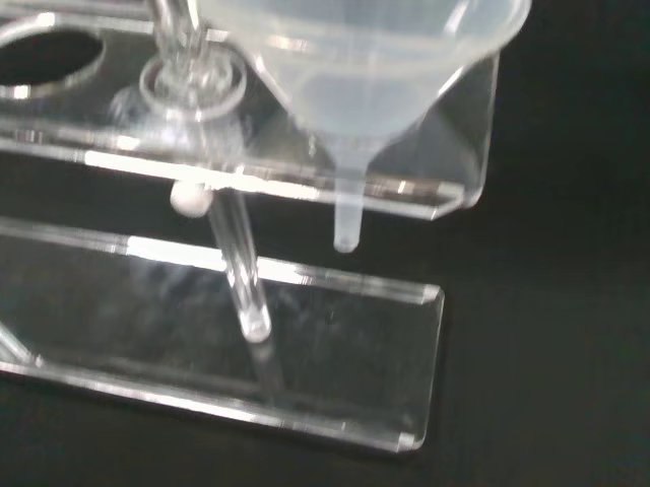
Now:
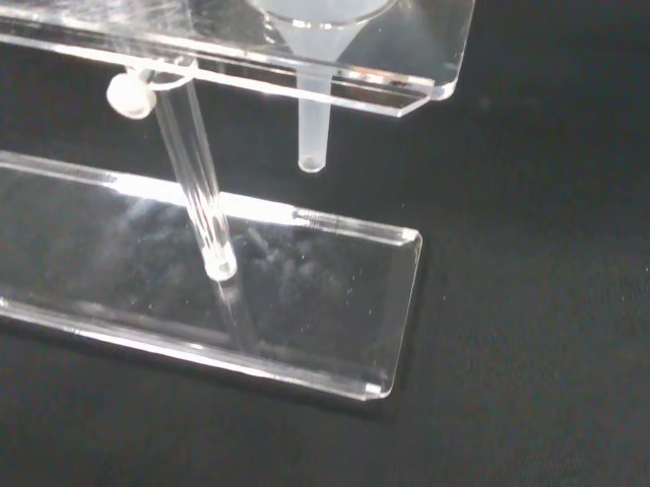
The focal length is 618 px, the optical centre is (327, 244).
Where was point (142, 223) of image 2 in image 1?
[181, 289]
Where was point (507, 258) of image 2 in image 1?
[523, 310]
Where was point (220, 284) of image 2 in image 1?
[257, 344]
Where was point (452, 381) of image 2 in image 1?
[479, 431]
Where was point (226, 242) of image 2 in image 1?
[263, 306]
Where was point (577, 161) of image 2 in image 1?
[583, 215]
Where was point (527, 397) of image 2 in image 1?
[550, 444]
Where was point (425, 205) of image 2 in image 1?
[443, 261]
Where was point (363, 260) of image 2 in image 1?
[388, 316]
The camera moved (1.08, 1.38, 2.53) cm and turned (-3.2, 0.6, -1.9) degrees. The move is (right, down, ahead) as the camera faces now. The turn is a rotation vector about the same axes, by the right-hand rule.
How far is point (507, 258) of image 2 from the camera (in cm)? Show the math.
Same point in image 1: (523, 310)
Lens distortion: small
With the camera's turn undone = (523, 310) rotated by (3.2, -0.6, 1.9) degrees = (513, 281)
Parallax in y = 281 − 258 = 23 px
Pixels from centre = 281 − 244 = 37 px
Depth = (focal length × move down − pixels from centre × move ahead) ÷ parallax = (618 × 1.38 − 37 × 2.53) ÷ 23 = (852.84 − 93.61) ÷ 23 = 759.23 ÷ 23 = 33.0 cm
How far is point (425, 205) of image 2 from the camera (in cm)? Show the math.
Same point in image 1: (443, 261)
Lens distortion: small
With the camera's turn undone = (443, 261) rotated by (3.2, -0.6, 1.9) degrees = (436, 230)
Parallax in y = 230 − 205 = 25 px
Pixels from centre = 230 − 244 = -14 px
Depth = (focal length × move down − pixels from centre × move ahead) ÷ parallax = (618 × 1.38 − (-14) × 2.53) ÷ 25 = (852.84 − (-35.42)) ÷ 25 = 888.26 ÷ 25 = 35.5 cm
